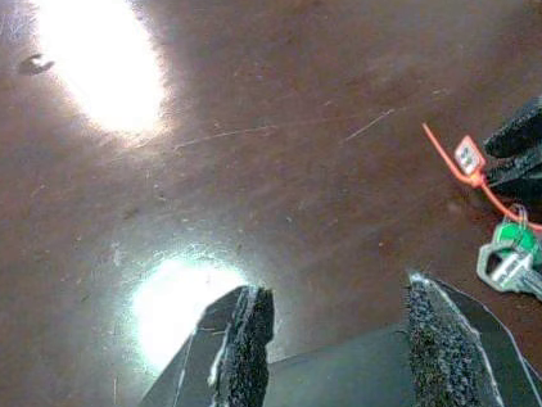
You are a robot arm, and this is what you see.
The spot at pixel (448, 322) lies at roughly 0.090 metres from the camera.
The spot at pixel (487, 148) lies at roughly 0.229 metres from the camera.
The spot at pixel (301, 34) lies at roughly 0.326 metres from the camera.
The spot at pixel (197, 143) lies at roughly 0.291 metres from the camera.
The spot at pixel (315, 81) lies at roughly 0.299 metres from the camera.
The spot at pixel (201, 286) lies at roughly 0.235 metres from the camera.
